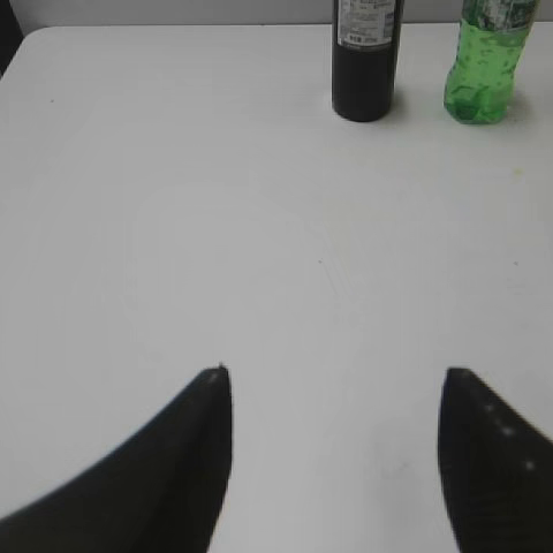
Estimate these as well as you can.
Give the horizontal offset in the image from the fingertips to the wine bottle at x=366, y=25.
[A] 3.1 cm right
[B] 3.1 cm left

[A] 3.1 cm right

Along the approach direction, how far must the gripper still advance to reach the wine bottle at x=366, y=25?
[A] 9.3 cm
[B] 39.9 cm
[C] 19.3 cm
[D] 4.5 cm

[B] 39.9 cm

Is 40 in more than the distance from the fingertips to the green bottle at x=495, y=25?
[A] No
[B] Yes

[B] Yes

